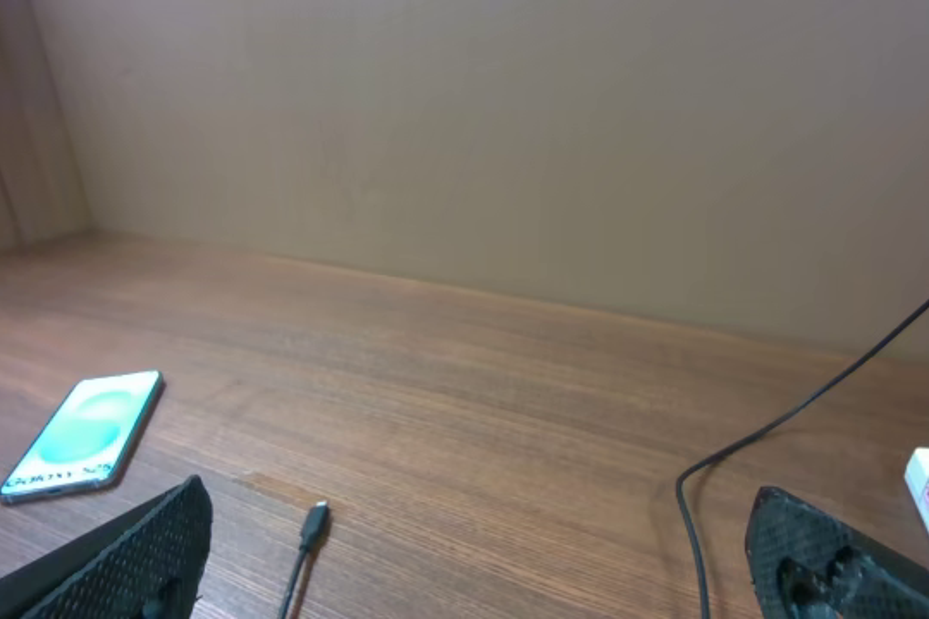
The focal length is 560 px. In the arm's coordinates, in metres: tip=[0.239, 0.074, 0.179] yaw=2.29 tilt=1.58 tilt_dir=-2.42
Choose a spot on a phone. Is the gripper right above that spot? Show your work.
Phone: at (74, 461)
Where the gripper would land: below the image
Offset right in the image ≈ -0.280 m
Offset up in the image ≈ 0.230 m
Image right, in the arm's axes = (cos(yaw), sin(yaw)) = (cos(2.29), sin(2.29)) = (-0.659, 0.752)
Image up, in the arm's axes = (-sin(yaw), cos(yaw)) = (-0.752, -0.659)
Move = offset right × image right + offset up × image up = -0.280 × (-0.659, 0.752) + 0.230 × (-0.752, -0.659) = (0.012, -0.362) m
New position = tip + move = (0.239, 0.074) + (0.012, -0.362) = (0.251, -0.288) m
Distance to move = √(0.012² + (-0.362)²) = 0.362 m
Lined up (within 0.02 m)? 0.362 ≥ 0.02, so no
